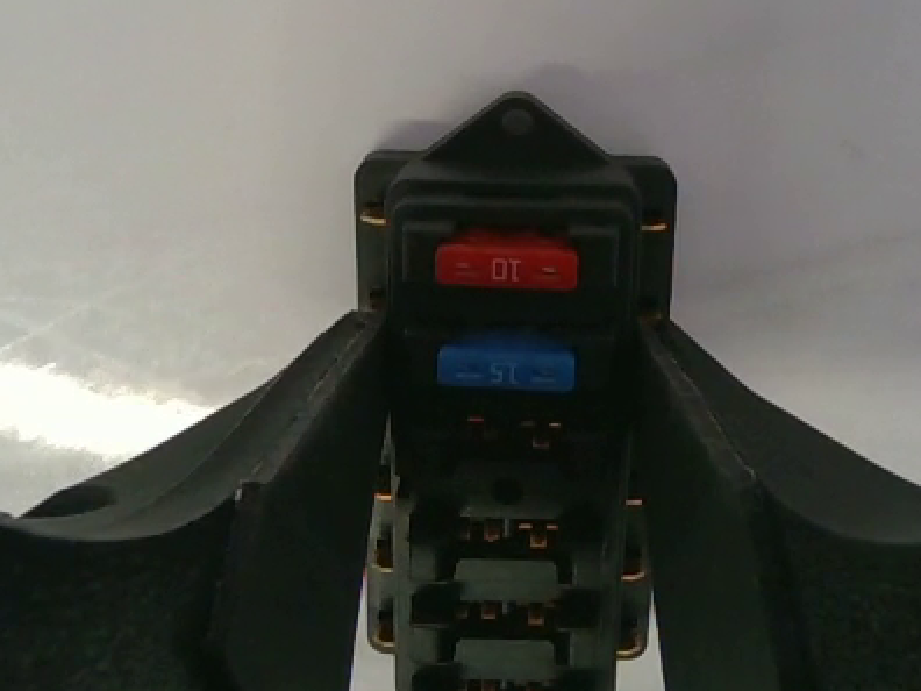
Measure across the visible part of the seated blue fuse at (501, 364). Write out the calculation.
Real size ≈ 1.9 cm
Opposite edges: (438, 364), (575, 364)
Size in the image = 575 - 438 = 137 px
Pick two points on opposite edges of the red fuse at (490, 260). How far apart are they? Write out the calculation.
Real size ≈ 1.9 cm
Opposite edges: (438, 257), (577, 265)
Size in the image = sqrt((577 - 438)^2 + (265 - 257)^2) = 139 px
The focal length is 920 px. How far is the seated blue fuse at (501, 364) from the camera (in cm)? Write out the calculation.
Distance from the camera = focal length * real size / size in the image = 920 * 1.9 / 137 = 12.8 cm
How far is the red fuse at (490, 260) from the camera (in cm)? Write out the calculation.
Distance from the camera = focal length * real size / size in the image = 920 * 1.9 / 139 = 12.6 cm
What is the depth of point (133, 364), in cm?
16.5
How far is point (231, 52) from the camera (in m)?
0.150
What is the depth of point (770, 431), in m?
0.095
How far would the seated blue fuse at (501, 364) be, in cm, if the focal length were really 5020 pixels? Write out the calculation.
Distance from the camera = focal length * real size / size in the image = 5020 * 1.9 / 137 = 69.6 cm
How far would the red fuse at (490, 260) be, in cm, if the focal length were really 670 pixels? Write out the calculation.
Distance from the camera = focal length * real size / size in the image = 670 * 1.9 / 139 = 9.2 cm
